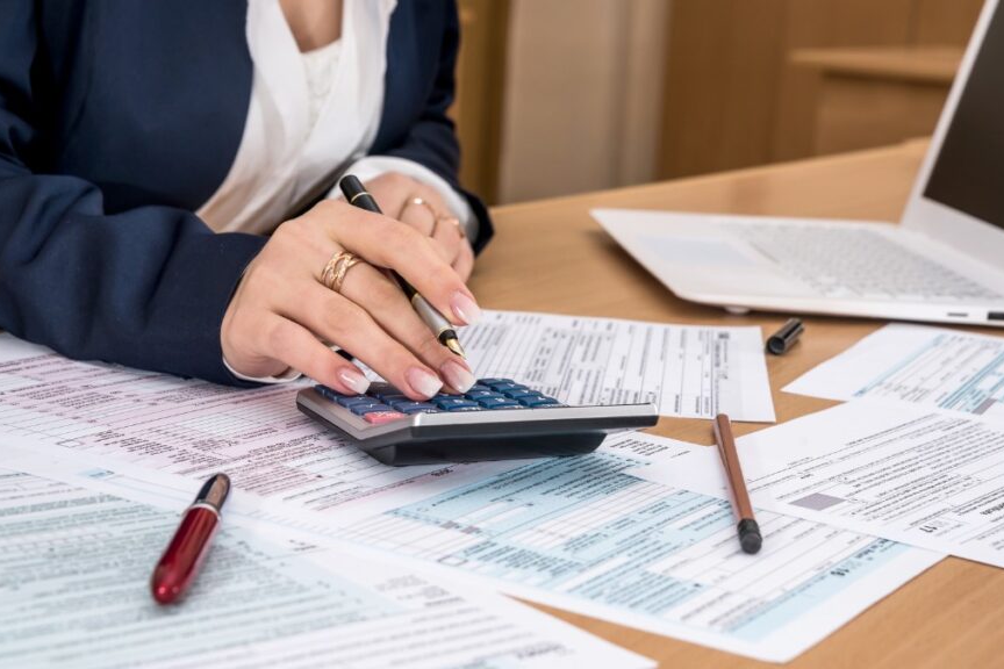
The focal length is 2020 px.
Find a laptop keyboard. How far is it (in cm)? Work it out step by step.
Location: (859, 265)
Edge pixels: (730, 231), (998, 297)
Size in pixels = sqrt((998 - 730)^2 + (297 - 231)^2) = 276 px
Physical size ≈ 20.4 cm
Distance from the camera = focal length * physical size / size in pixels = 2020 * 20.4 / 276 = 149.3 cm
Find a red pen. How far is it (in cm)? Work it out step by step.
Location: (189, 541)
Edge pixels: (158, 603), (224, 474)
Size in pixels = sqrt((224 - 158)^2 + (603 - 474)^2) = 145 px
Physical size ≈ 5.9 cm
Distance from the camera = focal length * physical size / size in pixels = 2020 * 5.9 / 145 = 82.2 cm
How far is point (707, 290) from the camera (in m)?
1.35
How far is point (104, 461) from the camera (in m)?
0.95
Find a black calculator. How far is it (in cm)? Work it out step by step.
Location: (468, 422)
Edge pixels: (300, 408), (650, 425)
Size in pixels = sqrt((650 - 300)^2 + (425 - 408)^2) = 350 px
Physical size ≈ 16.3 cm
Distance from the camera = focal length * physical size / size in pixels = 2020 * 16.3 / 350 = 94.1 cm
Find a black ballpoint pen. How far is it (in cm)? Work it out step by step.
Location: (408, 290)
Edge pixels: (344, 177), (461, 357)
Size in pixels = sqrt((461 - 344)^2 + (357 - 177)^2) = 215 px
Physical size ≈ 11.0 cm
Distance from the camera = focal length * physical size / size in pixels = 2020 * 11.0 / 215 = 103.3 cm
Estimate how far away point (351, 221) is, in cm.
104.3
